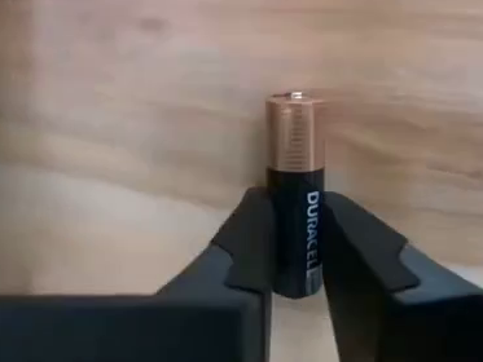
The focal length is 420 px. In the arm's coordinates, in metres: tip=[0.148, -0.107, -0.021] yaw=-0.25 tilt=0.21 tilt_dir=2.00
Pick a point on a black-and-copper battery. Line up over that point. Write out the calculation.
Black-and-copper battery: at (294, 193)
Going straight down, the gripper lands at: (301, 211)
Gap right in the image: about -0.002 m
Gap up in the image: about 0.010 m
Image right, in the arm's axes = (cos(yaw), sin(yaw)) = (cos(-0.25), sin(-0.25)) = (0.969, -0.247)
Image up, in the arm's axes = (-sin(yaw), cos(yaw)) = (0.247, 0.969)
Move = gap right * image right + gap up * image up = -0.002 * (0.969, -0.247) + 0.010 * (0.247, 0.969) = (0.001, 0.010) m
Goal = tip + move = (0.148, -0.107) + (0.001, 0.010) = (0.149, -0.097) m
Distance to move = sqrt(0.001^2 + 0.010^2) = 0.010 m
Lined up before the move (within 0.02 m)? 0.010 < 0.02, so yes
